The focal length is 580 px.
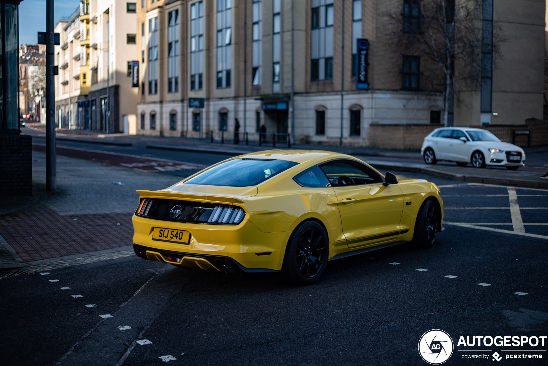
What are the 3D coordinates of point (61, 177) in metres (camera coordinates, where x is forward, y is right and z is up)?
(16.34, -5.97, 0.16)

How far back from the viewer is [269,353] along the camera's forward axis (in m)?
4.21

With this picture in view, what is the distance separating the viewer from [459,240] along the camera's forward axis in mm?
8469

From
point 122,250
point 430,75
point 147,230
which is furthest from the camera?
point 430,75

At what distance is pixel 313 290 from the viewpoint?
5.88 m

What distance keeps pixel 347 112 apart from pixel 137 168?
70.0 feet

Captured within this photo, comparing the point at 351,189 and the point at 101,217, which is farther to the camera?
the point at 101,217

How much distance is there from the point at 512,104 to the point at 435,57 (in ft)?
23.4

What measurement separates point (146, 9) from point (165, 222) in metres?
63.7

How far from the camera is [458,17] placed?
37281 mm

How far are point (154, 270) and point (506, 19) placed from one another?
38.8 metres

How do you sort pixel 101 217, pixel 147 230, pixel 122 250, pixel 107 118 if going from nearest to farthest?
pixel 147 230 → pixel 122 250 → pixel 101 217 → pixel 107 118

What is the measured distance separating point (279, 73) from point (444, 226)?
3592 centimetres

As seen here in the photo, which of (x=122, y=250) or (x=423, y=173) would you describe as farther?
(x=423, y=173)

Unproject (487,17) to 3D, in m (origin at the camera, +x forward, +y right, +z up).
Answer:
(38.88, 14.27, 11.08)

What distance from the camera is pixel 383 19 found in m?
37.6

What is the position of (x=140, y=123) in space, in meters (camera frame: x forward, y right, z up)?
(67.19, -15.44, 6.92)

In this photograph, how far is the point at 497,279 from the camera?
6180 millimetres

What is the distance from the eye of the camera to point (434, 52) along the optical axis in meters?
37.5

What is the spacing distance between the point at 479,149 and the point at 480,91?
1947 centimetres

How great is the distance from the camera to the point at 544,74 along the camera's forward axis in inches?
1681

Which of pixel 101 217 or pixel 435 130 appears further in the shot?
pixel 435 130

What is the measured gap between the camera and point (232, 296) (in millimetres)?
5715
